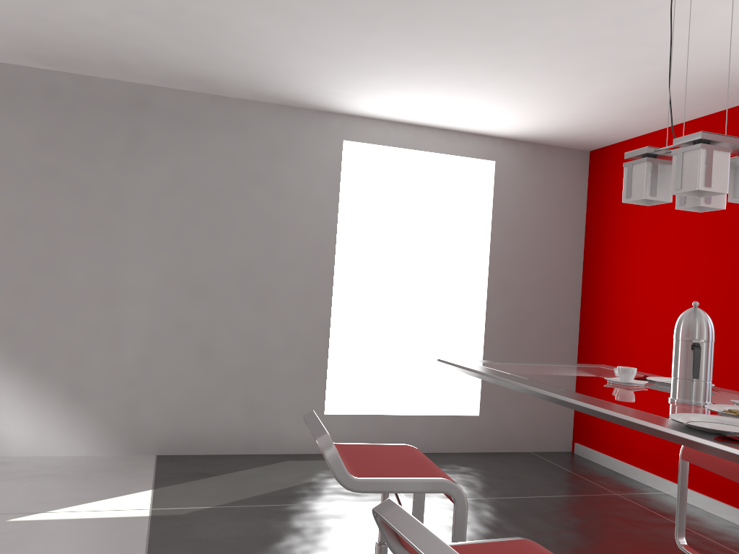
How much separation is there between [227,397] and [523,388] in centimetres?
313

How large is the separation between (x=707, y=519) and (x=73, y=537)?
359cm

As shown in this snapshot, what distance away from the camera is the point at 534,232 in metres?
5.40

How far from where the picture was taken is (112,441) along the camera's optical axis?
443 cm

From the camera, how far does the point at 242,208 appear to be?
15.4 ft

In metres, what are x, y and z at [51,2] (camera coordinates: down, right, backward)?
(-1.39, -1.61, -3.23)

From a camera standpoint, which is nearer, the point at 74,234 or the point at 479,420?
the point at 74,234

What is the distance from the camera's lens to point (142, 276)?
449 cm

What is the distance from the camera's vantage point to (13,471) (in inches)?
155

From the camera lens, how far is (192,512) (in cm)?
345

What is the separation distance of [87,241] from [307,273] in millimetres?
1547

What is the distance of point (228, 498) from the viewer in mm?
3716

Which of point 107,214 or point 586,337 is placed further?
point 586,337

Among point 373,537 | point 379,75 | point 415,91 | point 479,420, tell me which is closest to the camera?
point 373,537

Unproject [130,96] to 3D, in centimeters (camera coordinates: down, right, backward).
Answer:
(-126, -167, -447)

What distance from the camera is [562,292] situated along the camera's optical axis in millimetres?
5474

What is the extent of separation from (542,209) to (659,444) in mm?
2056

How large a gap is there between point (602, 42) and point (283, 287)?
2.70 m

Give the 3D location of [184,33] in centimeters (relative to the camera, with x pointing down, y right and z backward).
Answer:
(-134, -102, -352)

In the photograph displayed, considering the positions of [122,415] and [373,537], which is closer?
[373,537]

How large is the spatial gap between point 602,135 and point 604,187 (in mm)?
497

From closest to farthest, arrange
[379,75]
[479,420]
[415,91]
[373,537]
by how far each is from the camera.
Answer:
[373,537] < [379,75] < [415,91] < [479,420]

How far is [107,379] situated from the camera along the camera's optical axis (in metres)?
4.42
